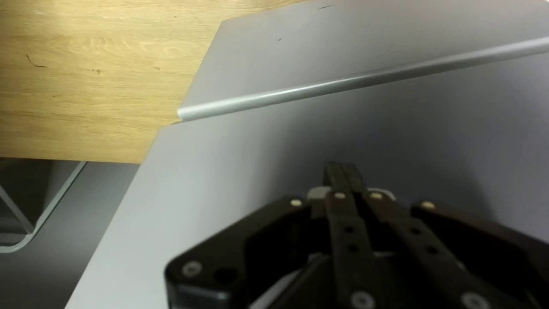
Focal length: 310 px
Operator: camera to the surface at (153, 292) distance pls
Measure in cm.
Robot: 8.4 cm or so.
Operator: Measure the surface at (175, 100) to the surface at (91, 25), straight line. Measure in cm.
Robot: roughly 20.4 cm
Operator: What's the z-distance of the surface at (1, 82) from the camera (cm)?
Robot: About 68.2 cm.
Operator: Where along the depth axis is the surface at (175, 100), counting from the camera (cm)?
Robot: That's 70.0 cm.
